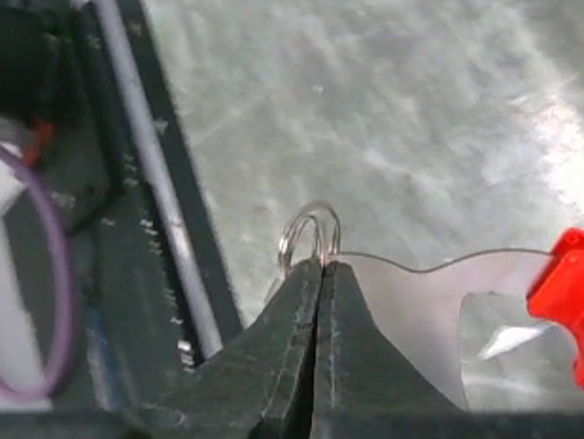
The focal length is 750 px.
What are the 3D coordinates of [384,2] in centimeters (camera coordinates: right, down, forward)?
(3.6, -8.4, 28.3)

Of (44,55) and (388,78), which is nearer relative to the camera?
(388,78)

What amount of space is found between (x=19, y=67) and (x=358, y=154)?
8.26 inches

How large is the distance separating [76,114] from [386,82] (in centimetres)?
19.7

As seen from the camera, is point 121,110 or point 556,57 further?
point 121,110

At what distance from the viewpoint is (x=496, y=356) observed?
0.25 metres

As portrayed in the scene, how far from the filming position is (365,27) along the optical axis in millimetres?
289

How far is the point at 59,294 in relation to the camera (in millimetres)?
401

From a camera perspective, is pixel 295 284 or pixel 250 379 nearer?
pixel 250 379

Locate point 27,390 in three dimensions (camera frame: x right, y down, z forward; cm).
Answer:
(-15.0, 9.7, 44.1)

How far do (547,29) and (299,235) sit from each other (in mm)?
128

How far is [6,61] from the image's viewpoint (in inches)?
15.55

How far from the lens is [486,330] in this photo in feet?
0.82

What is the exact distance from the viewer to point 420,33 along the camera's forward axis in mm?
271

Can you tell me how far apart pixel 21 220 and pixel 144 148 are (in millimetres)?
112

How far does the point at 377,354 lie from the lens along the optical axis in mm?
95

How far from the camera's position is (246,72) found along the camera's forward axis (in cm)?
33.5
